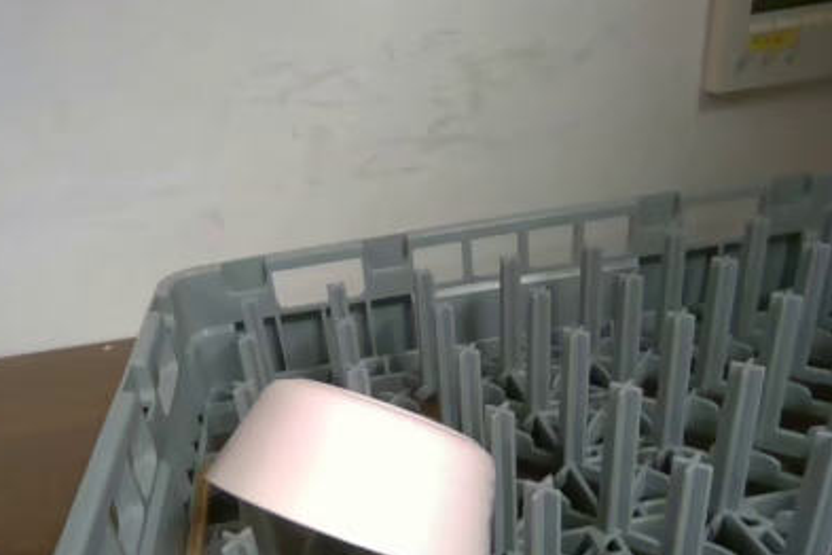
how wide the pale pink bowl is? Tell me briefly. 50 mm wide.
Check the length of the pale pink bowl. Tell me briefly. Roughly 100 mm.
